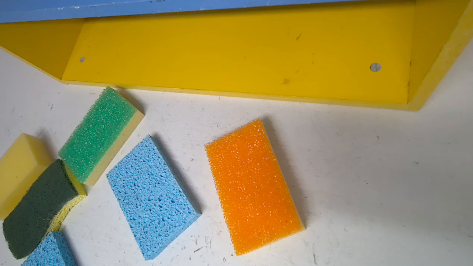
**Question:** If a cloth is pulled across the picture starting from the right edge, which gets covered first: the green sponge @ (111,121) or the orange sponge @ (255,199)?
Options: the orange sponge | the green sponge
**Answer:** the orange sponge

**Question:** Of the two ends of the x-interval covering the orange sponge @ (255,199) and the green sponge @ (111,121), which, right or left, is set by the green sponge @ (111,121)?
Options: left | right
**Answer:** left

